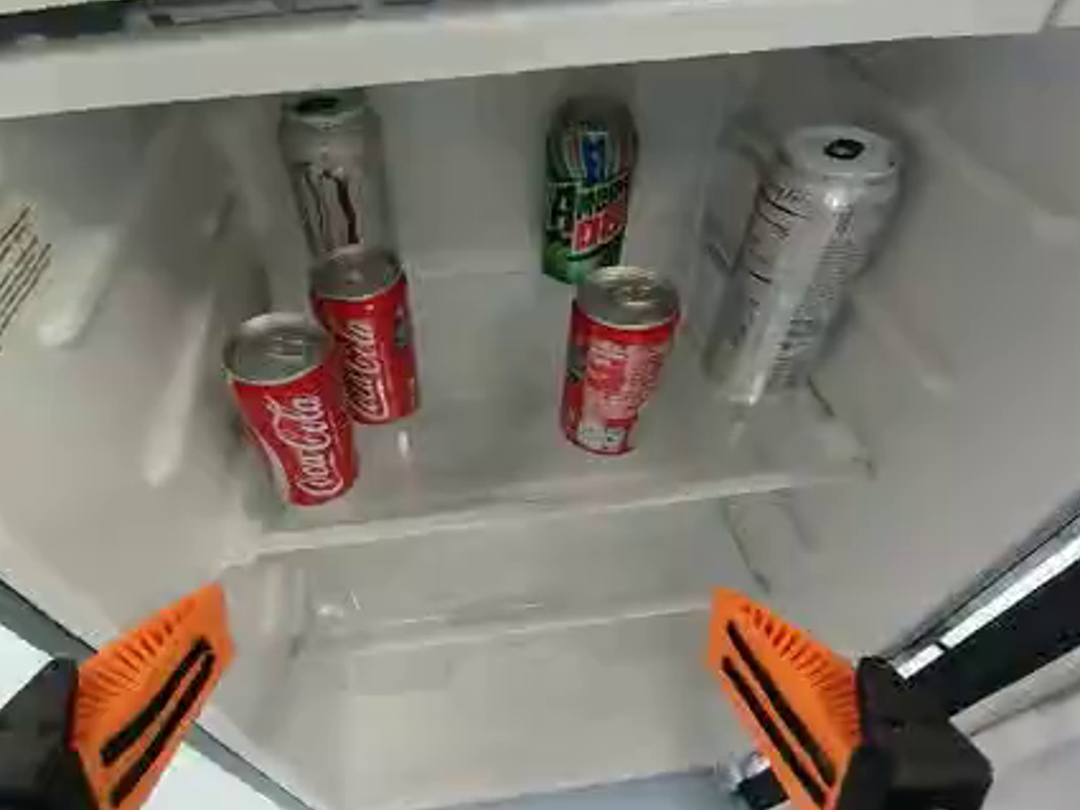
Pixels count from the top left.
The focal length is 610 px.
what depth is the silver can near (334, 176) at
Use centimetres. I'd say 37.9cm.
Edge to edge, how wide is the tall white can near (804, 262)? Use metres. Around 0.062m across.
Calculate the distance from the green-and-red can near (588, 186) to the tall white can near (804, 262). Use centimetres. Somewhere around 17.0cm.
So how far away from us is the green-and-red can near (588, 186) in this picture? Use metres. The depth is 0.429m.
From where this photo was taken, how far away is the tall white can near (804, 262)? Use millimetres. Roughly 322mm from the viewpoint.
